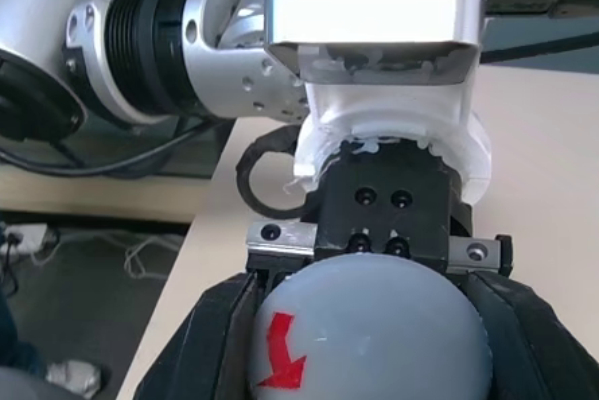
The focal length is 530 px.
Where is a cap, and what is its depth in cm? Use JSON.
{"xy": [362, 367], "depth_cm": 9.9}
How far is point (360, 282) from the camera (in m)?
0.113
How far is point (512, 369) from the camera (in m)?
0.096
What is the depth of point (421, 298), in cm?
10.9
